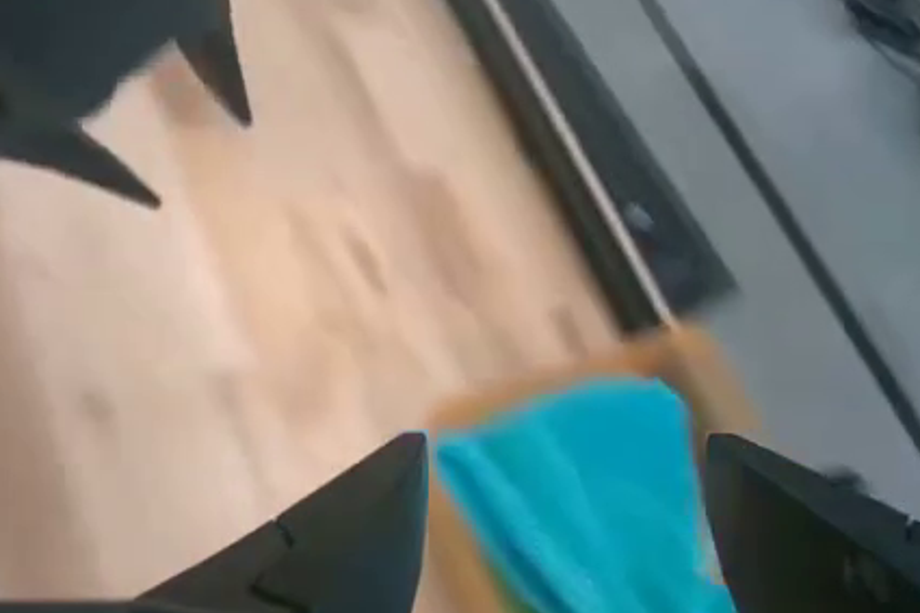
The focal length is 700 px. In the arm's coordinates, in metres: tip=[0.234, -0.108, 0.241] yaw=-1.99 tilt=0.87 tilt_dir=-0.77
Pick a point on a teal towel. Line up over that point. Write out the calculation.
Teal towel: at (596, 533)
Going straight down, the gripper lands at: (313, 595)
Gap right in the image: about 0.114 m
Gap up in the image: about 0.026 m
Image right, in the arm's axes = (cos(yaw), sin(yaw)) = (cos(-1.99), sin(-1.99)) = (-0.407, -0.913)
Image up, in the arm's axes = (-sin(yaw), cos(yaw)) = (0.913, -0.407)
Move = gap right * image right + gap up * image up = 0.114 * (-0.407, -0.913) + 0.026 * (0.913, -0.407) = (-0.023, -0.115) m
New position = tip + move = (0.234, -0.108) + (-0.023, -0.115) = (0.211, -0.223) m
Length of the move = sqrt((-0.023)^2 + (-0.115)^2) = 0.117 m
Lined up to begin with (within 0.02 m)? 0.117 >= 0.02, so no
